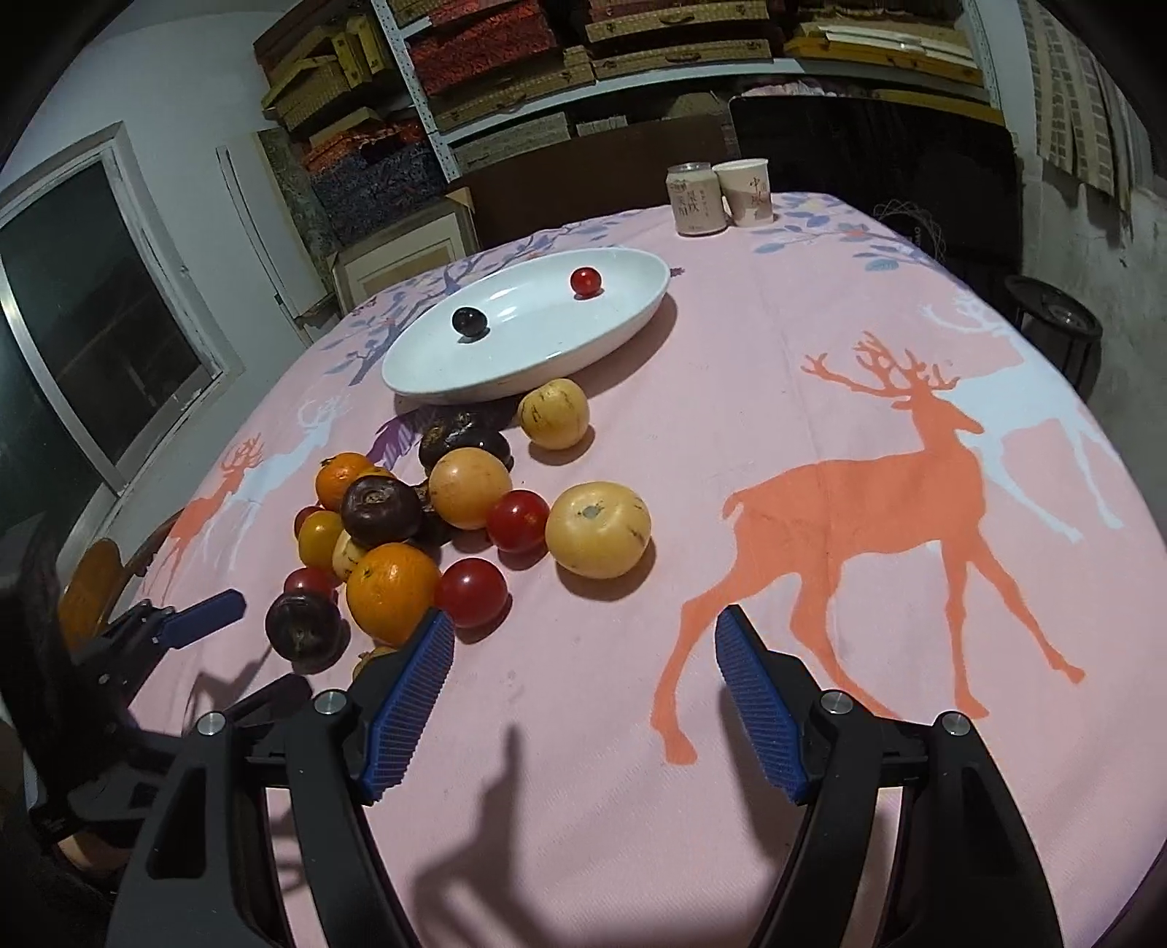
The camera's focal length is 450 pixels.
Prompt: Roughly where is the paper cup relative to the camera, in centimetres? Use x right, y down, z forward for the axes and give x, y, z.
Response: [18.6, -37.7, 41.1]

